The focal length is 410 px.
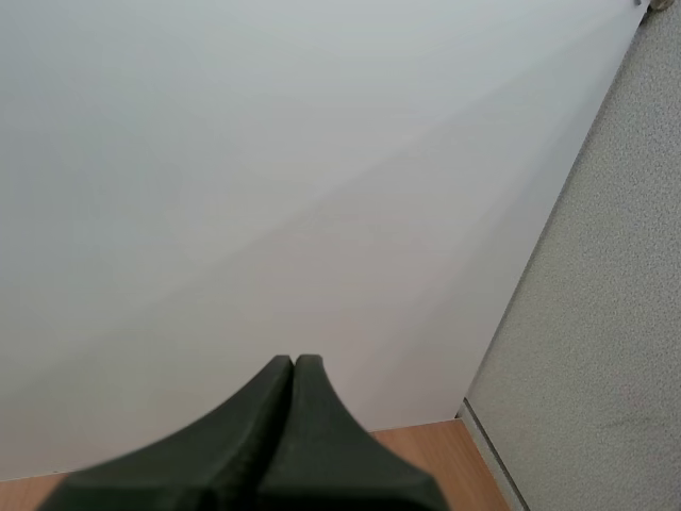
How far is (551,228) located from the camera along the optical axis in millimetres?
505

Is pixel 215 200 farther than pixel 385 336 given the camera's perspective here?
No

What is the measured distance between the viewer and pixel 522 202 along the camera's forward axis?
1.568 ft

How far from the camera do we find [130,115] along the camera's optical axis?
0.324 m

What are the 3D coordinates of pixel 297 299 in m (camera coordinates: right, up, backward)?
(-0.053, -0.046, -0.477)

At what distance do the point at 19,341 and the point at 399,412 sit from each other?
20.33 inches

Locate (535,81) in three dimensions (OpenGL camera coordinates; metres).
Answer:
(0.185, 0.171, -0.392)

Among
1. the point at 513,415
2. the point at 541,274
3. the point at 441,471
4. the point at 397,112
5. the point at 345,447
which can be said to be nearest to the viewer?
the point at 345,447

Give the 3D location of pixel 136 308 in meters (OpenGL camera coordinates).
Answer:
(-0.216, -0.051, -0.430)

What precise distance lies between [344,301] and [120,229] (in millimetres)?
250

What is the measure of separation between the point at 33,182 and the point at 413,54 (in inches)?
13.12

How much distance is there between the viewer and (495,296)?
56.2 cm

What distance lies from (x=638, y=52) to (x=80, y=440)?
2.524 ft

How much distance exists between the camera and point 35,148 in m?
0.321

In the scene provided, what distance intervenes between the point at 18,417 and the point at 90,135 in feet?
1.213

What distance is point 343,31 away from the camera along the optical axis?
32.6 centimetres

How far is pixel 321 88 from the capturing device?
1.139 feet

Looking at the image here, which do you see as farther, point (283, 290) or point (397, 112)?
point (283, 290)

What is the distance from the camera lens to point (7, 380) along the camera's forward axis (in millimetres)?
444

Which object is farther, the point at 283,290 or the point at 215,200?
the point at 283,290

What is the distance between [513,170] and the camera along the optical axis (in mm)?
447

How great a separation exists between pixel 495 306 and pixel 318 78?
0.393 m

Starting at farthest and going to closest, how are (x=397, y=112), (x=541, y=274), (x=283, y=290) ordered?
(x=541, y=274) > (x=283, y=290) > (x=397, y=112)
